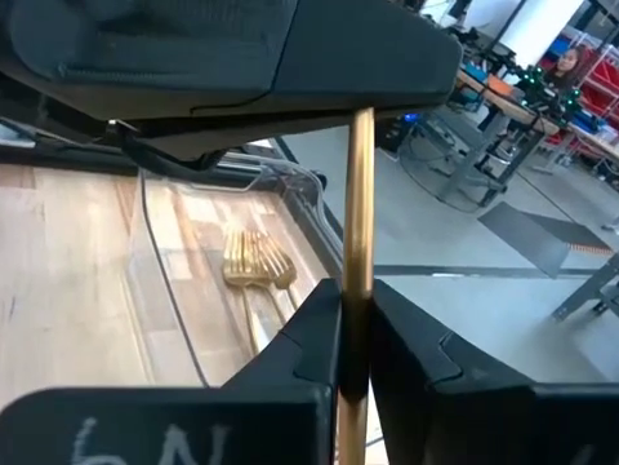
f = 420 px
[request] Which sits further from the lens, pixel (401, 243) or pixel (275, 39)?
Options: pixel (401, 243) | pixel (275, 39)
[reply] pixel (401, 243)
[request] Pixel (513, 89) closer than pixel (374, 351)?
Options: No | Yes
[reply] No
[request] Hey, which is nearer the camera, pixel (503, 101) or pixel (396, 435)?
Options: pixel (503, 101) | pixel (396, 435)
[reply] pixel (396, 435)
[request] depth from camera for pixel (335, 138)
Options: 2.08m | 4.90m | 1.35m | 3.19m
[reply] 3.19m
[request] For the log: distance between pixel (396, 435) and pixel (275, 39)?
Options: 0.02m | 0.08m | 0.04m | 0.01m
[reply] 0.08m
